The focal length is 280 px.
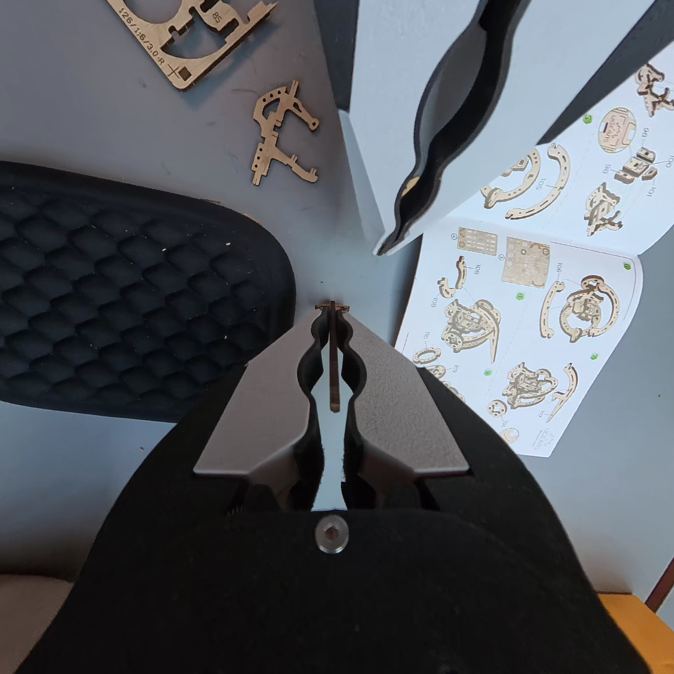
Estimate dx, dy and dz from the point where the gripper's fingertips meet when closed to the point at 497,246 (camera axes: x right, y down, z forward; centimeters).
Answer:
(9.4, -3.9, 1.0)

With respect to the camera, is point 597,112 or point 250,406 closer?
point 250,406

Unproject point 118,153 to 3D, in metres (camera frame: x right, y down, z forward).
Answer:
(-0.109, -0.092, 0.141)

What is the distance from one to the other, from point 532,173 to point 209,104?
0.167 meters

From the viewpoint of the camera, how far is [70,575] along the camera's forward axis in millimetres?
210

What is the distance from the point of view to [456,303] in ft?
0.548

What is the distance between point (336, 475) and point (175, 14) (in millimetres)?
269

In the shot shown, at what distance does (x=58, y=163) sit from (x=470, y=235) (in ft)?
0.712

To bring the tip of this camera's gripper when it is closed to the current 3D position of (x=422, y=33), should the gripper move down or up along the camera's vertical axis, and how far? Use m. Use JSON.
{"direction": "up", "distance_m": 0.053}

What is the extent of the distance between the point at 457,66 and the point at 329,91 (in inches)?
2.57

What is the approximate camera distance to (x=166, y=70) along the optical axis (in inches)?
5.06

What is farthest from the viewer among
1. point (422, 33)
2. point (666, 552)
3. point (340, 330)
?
point (666, 552)

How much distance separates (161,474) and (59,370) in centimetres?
13.9

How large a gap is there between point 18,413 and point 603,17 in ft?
0.979

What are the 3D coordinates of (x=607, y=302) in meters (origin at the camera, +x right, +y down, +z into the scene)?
(0.165, -0.021, 0.172)

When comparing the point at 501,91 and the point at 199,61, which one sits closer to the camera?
the point at 501,91

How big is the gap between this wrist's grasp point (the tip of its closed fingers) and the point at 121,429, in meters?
0.157

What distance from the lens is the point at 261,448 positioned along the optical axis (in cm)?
6.9

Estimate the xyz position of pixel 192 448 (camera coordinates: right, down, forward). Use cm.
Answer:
(-3.5, 2.7, 6.9)

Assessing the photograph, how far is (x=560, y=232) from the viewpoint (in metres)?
0.166

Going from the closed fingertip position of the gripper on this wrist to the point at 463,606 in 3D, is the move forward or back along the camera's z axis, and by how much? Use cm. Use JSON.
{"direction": "back", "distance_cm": 11.1}

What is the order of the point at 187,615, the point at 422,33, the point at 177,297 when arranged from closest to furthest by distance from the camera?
the point at 187,615 < the point at 422,33 < the point at 177,297

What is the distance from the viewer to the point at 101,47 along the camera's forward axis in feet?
0.426

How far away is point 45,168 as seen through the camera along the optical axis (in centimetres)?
13.3

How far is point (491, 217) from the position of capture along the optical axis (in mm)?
161

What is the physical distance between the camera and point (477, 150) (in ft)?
0.277

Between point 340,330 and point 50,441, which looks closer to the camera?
point 340,330
